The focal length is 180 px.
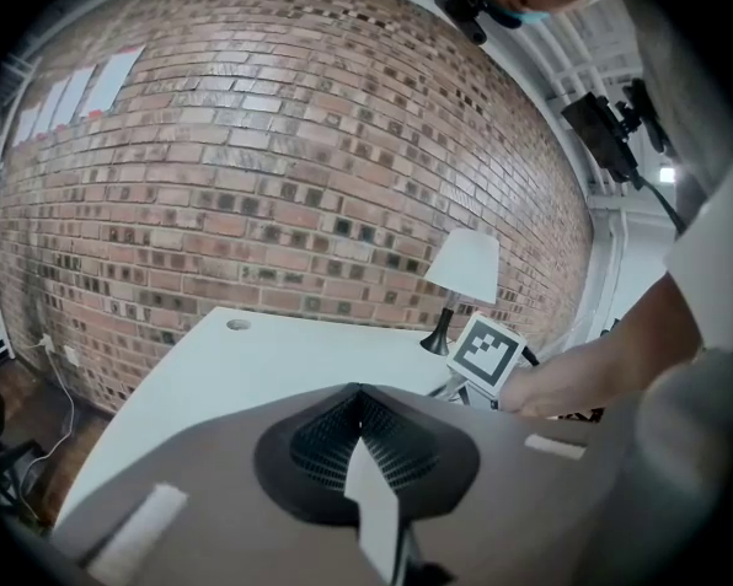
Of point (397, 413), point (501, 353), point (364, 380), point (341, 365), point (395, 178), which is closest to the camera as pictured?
point (397, 413)

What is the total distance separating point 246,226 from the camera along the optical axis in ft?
1.380

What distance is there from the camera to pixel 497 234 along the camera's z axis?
748 mm

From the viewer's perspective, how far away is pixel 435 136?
1.727 feet

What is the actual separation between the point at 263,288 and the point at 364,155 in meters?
0.487

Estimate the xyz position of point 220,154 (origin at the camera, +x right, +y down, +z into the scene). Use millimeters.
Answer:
(-380, -371, 336)

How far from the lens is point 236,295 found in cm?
45.5

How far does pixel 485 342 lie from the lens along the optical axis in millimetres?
171

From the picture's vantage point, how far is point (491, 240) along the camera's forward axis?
0.428 m

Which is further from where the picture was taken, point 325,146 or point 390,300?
point 390,300

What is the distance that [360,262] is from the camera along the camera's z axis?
560 millimetres

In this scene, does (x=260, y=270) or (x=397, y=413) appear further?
(x=260, y=270)

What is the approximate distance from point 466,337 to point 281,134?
615 mm

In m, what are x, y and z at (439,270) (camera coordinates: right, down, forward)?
(0.196, -0.059, 0.477)

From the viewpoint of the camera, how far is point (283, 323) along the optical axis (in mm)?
464

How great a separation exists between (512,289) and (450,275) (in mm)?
756

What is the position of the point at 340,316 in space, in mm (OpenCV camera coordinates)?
(-85, 75, 584)

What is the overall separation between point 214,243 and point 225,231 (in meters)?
0.046

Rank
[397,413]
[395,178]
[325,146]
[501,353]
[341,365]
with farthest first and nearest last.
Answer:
[395,178]
[325,146]
[341,365]
[501,353]
[397,413]

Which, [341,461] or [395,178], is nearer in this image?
[341,461]

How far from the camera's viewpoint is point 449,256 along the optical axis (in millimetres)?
466

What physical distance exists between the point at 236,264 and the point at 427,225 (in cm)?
61.0

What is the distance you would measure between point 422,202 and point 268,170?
48.0cm
